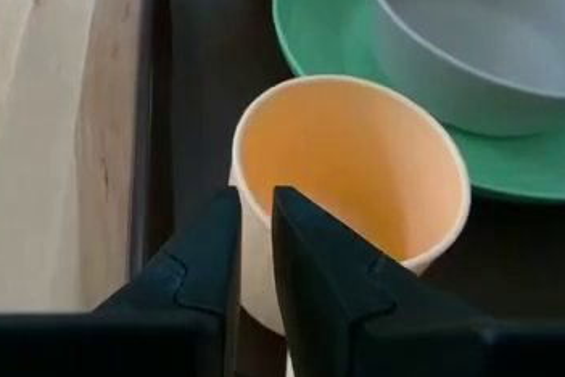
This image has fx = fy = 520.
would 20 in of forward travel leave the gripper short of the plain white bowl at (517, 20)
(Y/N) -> N.
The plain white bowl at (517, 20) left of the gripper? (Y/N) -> N.
